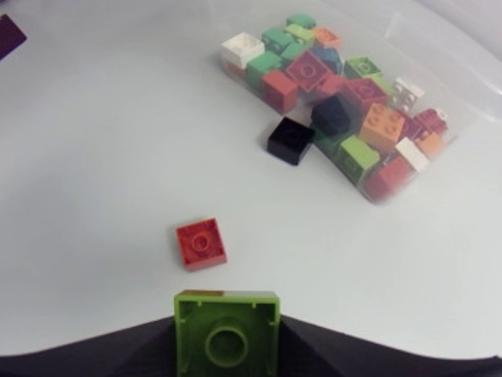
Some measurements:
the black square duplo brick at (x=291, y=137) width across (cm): 3.3
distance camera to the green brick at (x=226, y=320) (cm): 9.7
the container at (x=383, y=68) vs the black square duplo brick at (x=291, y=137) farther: black square duplo brick
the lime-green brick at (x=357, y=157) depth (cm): 24.4
